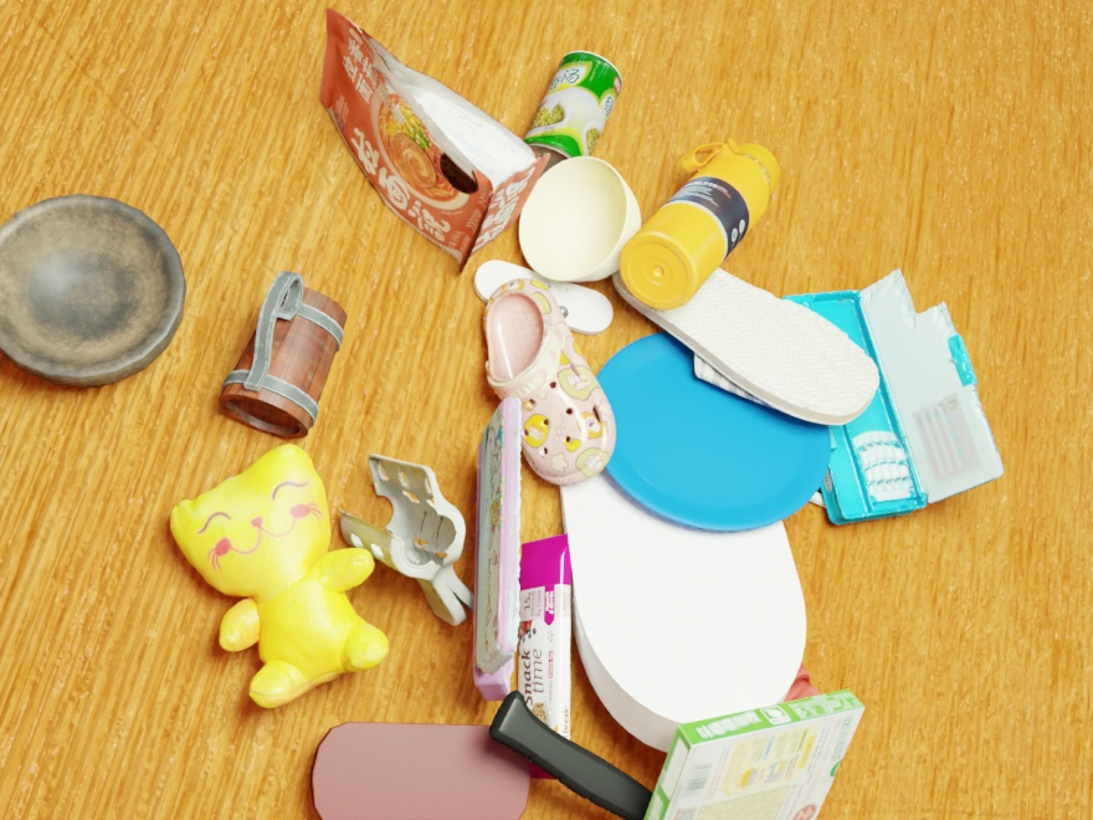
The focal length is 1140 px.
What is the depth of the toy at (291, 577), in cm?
91.7
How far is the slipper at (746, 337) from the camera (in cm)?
107.2
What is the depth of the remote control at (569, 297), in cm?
108.0
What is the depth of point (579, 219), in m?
1.037
